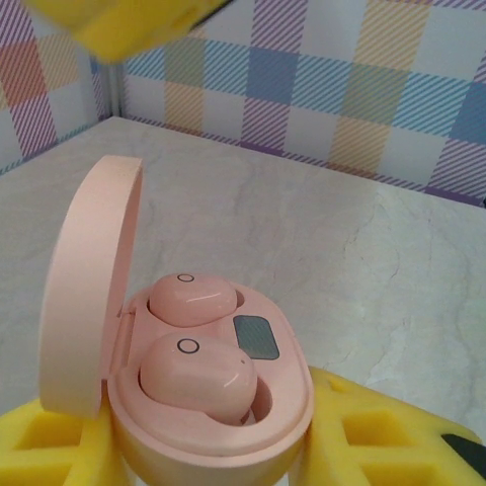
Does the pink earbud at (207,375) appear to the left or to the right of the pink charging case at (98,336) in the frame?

Right.

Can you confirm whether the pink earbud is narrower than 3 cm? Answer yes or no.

Yes.

